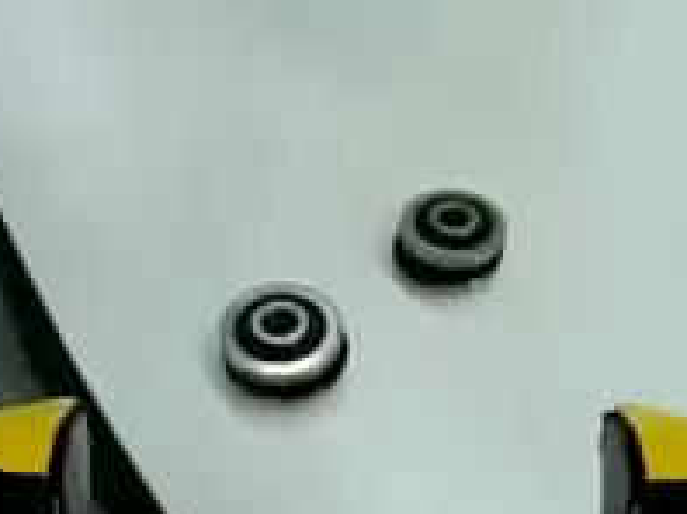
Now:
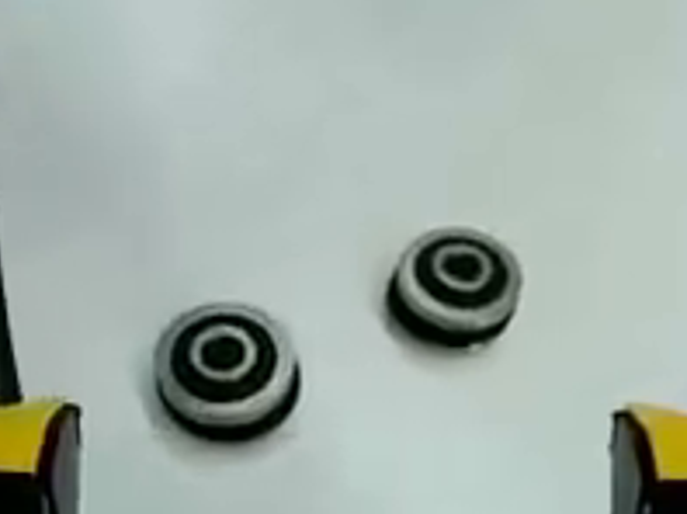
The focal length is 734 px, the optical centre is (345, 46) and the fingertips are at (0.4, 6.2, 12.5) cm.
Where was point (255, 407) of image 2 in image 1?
[314, 364]
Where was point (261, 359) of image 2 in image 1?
[313, 324]
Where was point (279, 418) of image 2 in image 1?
[335, 371]
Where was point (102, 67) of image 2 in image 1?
[72, 111]
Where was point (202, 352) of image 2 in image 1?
[262, 324]
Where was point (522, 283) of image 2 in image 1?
[505, 223]
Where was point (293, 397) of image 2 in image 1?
[344, 351]
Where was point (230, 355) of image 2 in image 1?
[287, 324]
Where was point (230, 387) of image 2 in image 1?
[290, 350]
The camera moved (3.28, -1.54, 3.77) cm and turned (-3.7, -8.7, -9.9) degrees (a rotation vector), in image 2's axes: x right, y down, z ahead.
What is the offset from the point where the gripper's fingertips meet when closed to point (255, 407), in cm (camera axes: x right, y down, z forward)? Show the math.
Same point in image 1: (314, 364)
Lens distortion: noticeable, but triangulation still works here
Corrected for the turn = (314, 364) rotated by (3.7, 8.7, 9.9) degrees = (376, 309)
Parallax in x = 376 - 255 = 121 px
Pixels from centre = 376 - 345 = 31 px
Depth = (focal length * move right - pixels from centre * move ahead) / parallax = (734 * 3.28 - 31 * 3.77) / 121 = (2407.52 - 116.87) / 121 = 2290.65 / 121 = 18.9 cm
Right of the camera ≈ -2.5 cm
Down from the camera ≈ 10.2 cm
From the fingertips = (right, down, depth) - fingertips = (-2.5, 10.2, 18.9) - (0.4, 6.2, 12.5) = (-2.9, 4.0, 6.4) cm
Would closing now pinch that exact spot? no
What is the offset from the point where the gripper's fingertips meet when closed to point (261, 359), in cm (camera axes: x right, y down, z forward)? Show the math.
Same point in image 1: (313, 324)
Lens distortion: noticeable, but triangulation still works here
Corrected for the turn = (313, 324) rotated by (3.7, 8.7, 9.9) degrees = (381, 271)
Parallax in x = 381 - 261 = 120 px
Pixels from centre = 381 - 345 = 36 px
Depth = (focal length * move right - pixels from centre * move ahead) / parallax = (734 * 3.28 - 36 * 3.77) / 120 = (2407.52 - 135.72) / 120 = 2271.8 / 120 = 18.9 cm
Right of the camera ≈ -2.3 cm
Down from the camera ≈ 8.6 cm
From the fingertips = (right, down, depth) - fingertips = (-2.3, 8.6, 18.9) - (0.4, 6.2, 12.5) = (-2.7, 2.4, 6.4) cm
Would closing now pinch that exact spot? no
